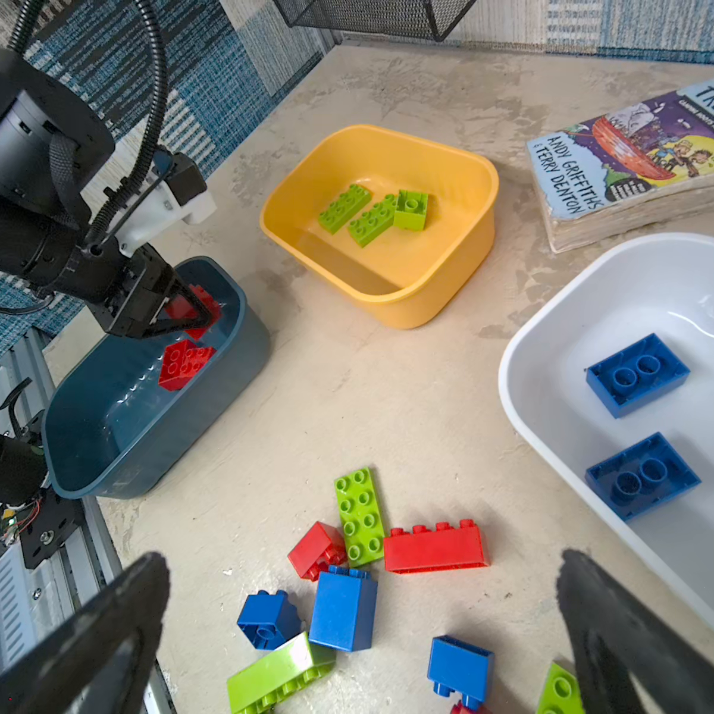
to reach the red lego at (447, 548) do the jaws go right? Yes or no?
Yes.

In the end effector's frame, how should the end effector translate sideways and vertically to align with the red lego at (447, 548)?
Right by 0.053 m; down by 0.132 m.

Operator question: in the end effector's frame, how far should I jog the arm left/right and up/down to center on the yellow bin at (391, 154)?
Right by 0.028 m; up by 0.073 m.

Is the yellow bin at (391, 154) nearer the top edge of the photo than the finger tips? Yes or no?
Yes.

